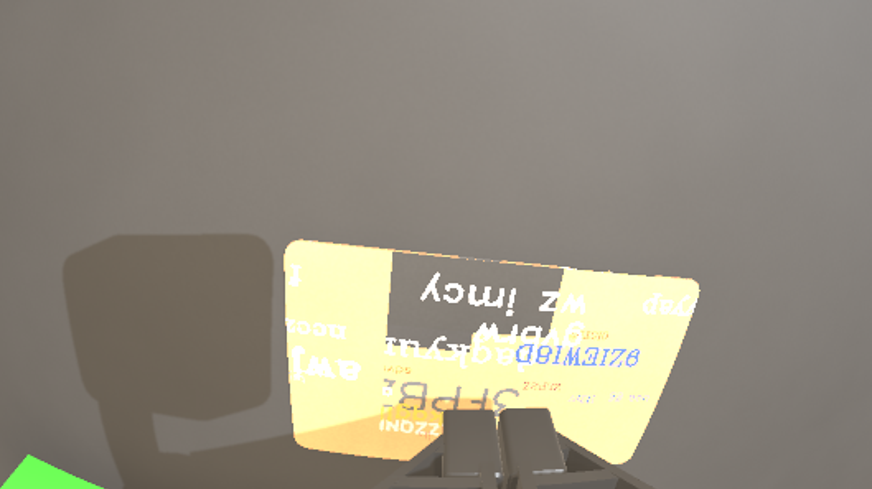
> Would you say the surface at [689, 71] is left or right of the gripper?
right
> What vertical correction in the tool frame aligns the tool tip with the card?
1.2 cm up
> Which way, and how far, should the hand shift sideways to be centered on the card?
0.4 cm left
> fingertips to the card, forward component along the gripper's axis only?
about 1.4 cm
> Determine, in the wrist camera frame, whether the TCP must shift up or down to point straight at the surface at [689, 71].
up
